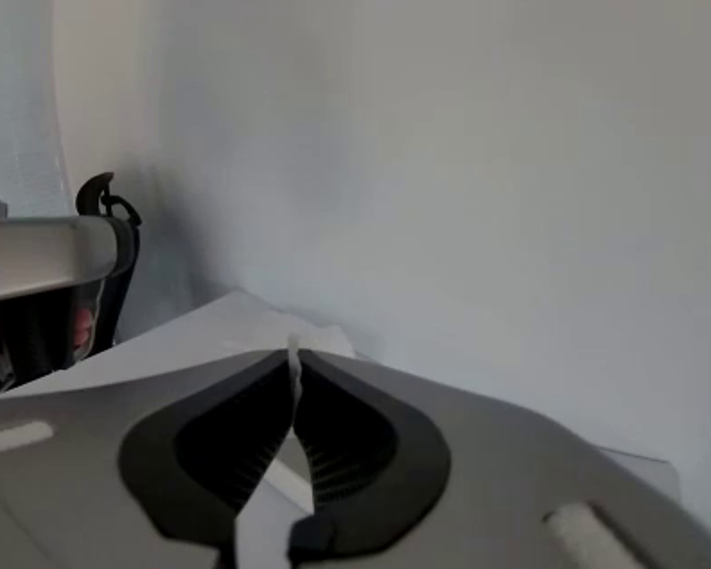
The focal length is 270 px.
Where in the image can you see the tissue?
[293,358]

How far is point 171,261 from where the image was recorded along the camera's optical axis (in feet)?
2.99

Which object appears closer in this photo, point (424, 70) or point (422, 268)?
point (424, 70)

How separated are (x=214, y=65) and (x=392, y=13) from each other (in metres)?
0.40

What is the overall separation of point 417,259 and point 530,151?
186 mm

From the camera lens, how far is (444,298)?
1.229 ft

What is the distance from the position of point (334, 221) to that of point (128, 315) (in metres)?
1.26

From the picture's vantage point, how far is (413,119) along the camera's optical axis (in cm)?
27.7

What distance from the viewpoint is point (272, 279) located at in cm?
57.7

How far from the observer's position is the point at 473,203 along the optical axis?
11.56 inches

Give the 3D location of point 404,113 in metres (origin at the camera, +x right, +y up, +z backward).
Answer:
(0.066, 0.193, -0.279)

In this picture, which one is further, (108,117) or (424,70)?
(108,117)

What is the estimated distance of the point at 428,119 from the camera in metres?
0.27

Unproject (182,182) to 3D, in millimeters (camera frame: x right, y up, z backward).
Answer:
(-493, 281, -631)

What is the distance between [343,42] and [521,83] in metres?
0.22

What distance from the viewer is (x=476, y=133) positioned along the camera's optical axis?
0.25m

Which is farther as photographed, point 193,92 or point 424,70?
point 193,92

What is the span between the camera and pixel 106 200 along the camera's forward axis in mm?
543
